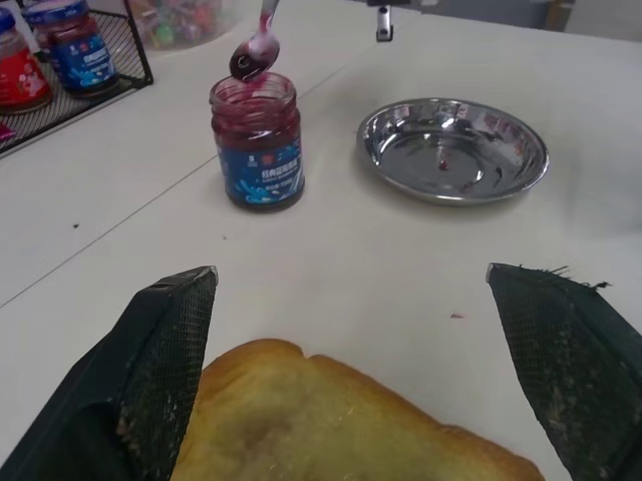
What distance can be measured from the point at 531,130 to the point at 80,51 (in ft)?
1.411

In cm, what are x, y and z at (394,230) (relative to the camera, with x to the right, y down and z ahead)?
(4.8, -1.0, 26.7)

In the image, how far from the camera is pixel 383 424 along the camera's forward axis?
0.157 metres

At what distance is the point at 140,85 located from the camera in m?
0.444

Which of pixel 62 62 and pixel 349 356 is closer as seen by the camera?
pixel 349 356

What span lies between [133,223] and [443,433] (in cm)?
24.0

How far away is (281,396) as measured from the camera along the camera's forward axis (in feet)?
0.546

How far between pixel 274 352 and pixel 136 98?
37.1 cm

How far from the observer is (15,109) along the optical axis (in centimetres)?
39.9

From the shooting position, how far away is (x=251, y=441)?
0.154 m

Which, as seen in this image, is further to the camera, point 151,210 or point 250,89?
point 151,210

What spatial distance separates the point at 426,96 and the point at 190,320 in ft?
1.276

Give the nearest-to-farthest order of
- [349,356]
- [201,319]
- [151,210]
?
[201,319]
[349,356]
[151,210]

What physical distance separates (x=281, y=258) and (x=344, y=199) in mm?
71

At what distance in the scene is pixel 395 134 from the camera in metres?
0.339

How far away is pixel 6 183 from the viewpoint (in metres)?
0.323

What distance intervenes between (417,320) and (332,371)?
0.208ft

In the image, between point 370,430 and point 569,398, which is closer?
point 569,398

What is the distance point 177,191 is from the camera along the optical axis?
1.007 ft

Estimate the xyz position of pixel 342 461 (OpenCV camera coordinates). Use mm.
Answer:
(7, 81, 147)

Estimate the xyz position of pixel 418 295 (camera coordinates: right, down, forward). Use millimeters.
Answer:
(55, 29, 228)

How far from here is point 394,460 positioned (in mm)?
147

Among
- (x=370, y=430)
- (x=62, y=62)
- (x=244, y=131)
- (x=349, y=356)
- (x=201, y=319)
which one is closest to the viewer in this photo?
(x=201, y=319)
